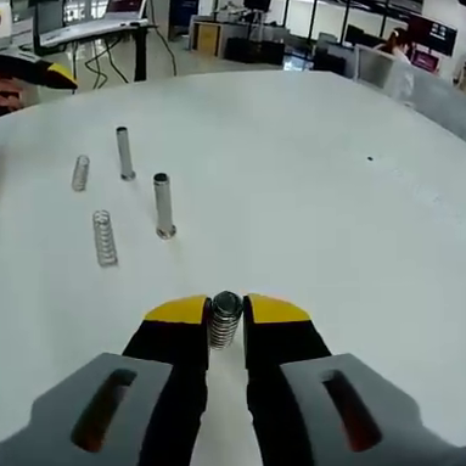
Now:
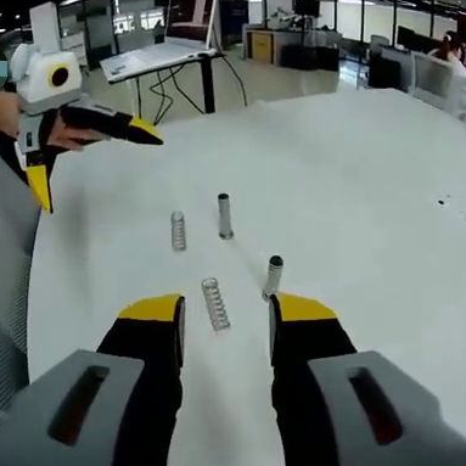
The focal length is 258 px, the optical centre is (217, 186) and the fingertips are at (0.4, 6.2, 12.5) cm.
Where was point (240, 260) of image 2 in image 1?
[139, 201]
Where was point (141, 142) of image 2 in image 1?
[57, 88]
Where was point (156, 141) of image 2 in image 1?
[71, 86]
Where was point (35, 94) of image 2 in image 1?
out of view
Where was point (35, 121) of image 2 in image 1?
out of view
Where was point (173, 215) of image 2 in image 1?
[78, 160]
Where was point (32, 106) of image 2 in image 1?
out of view
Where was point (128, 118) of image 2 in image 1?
[48, 65]
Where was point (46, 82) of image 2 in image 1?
out of view
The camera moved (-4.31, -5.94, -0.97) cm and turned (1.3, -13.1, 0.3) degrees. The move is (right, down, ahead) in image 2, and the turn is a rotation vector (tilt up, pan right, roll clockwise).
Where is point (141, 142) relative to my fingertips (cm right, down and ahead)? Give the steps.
Match in image 1: (57, 88)
Lens distortion: too large to triangulate
Estimated depth ≈ 29.7 cm
Right of the camera ≈ -9.1 cm
Down from the camera ≈ -5.2 cm
Offset = (right, down, depth) − fingertips = (-9.1, -5.2, 29.7) − (0.4, 6.2, 12.5) = (-9.5, -11.4, 17.2) cm
Between the fingers? no
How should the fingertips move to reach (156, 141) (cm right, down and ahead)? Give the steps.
Match in image 1: (71, 86)
Lens distortion: too large to triangulate
Estimated depth ≈ 30.0 cm
Right of the camera ≈ -7.3 cm
Down from the camera ≈ -5.3 cm
Offset = (right, down, depth) − fingertips = (-7.3, -5.3, 30.0) − (0.4, 6.2, 12.5) = (-7.7, -11.5, 17.5) cm
Between the fingers? no
